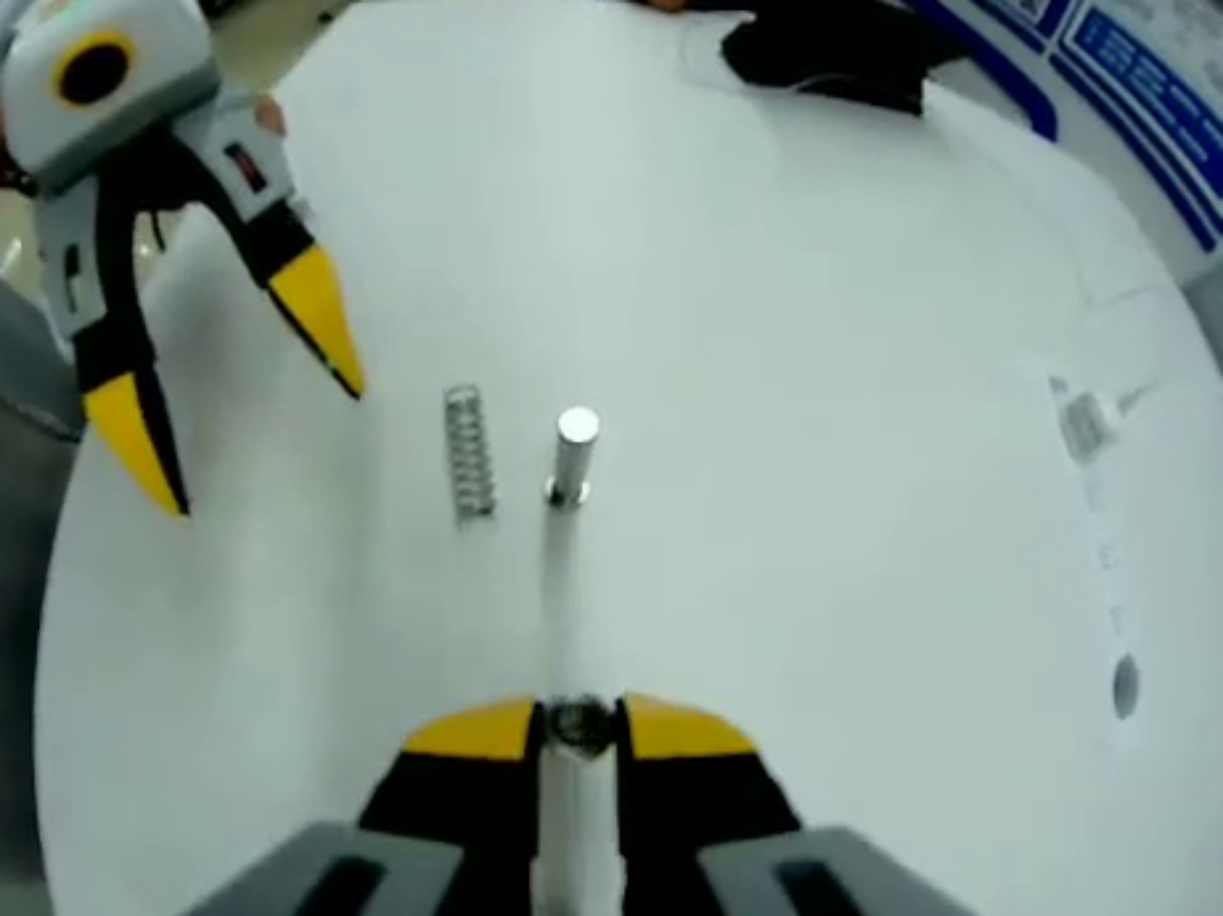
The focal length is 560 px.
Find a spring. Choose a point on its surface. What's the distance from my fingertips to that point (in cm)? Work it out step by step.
Where the fingertips would meet: pixel (598, 690), depth ≈ 12.5 cm
Spring: pixel (461, 403), depth ≈ 21.9 cm
Forward = object depth − fingertip depth = 21.9 − 12.5 = 9.4 cm
Right of the fingertips ≈ -5.2 cm
Down from the fingertips ≈ -7.5 cm
Total distance = √(forward² + right² + down²) = √(9.4² + (-5.2)² + (-7.5)²) = 13.1 cm
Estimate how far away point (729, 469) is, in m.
0.229
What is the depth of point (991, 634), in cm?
20.3
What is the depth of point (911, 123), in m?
0.425
